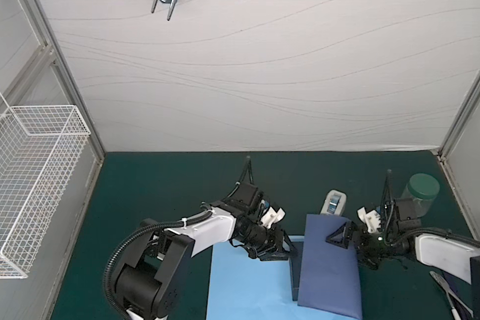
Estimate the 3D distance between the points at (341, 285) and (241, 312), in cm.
25.4
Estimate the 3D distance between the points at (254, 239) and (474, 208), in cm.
76.8
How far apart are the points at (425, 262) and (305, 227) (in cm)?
34.4
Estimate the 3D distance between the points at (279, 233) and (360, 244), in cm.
19.2
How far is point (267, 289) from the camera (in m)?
0.921
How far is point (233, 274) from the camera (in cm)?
95.8
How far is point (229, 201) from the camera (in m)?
0.829
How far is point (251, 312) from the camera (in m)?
0.890
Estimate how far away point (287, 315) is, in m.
0.896
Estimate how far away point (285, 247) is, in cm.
90.6
